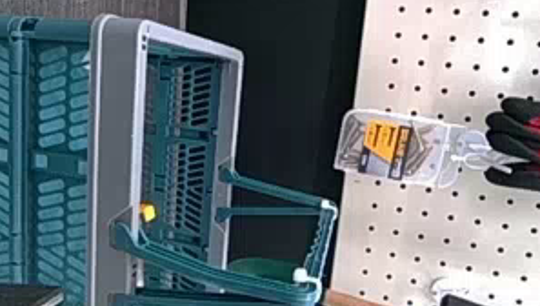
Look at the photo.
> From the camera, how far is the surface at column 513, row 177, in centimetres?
36.6 cm
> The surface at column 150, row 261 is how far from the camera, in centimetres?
22.8 cm
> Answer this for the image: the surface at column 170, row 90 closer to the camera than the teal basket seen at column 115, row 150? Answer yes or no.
No
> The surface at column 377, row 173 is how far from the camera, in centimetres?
39.7 cm
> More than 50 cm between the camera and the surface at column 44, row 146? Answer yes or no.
No
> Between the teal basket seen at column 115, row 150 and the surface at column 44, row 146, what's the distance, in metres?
0.057 m
